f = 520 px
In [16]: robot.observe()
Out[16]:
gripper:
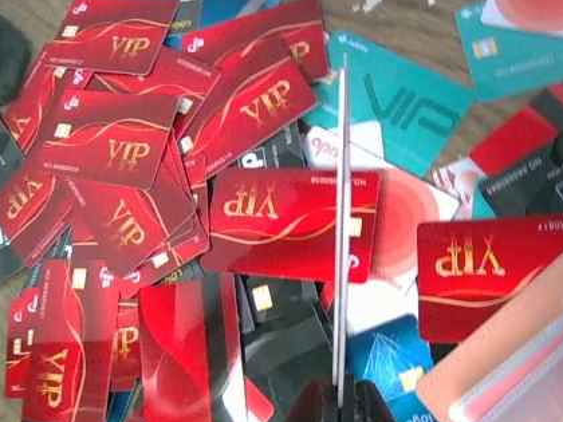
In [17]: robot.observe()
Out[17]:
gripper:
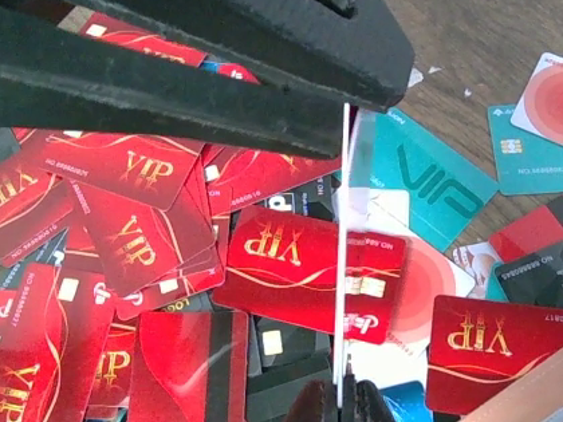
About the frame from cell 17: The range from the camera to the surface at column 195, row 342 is 24.7 centimeters.
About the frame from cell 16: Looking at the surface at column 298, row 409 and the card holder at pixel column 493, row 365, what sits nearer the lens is the surface at column 298, row 409.
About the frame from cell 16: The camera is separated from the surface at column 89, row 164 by 30.4 centimeters.
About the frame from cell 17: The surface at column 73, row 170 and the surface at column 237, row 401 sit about 15.3 centimeters from each other.
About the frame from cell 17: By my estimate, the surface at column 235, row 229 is 26.7 centimeters from the camera.
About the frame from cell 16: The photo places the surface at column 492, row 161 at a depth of 23.3 centimeters.
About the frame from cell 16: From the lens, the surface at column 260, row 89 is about 28.1 centimeters away.
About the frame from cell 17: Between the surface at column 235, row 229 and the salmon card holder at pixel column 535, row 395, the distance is 16.1 centimeters.
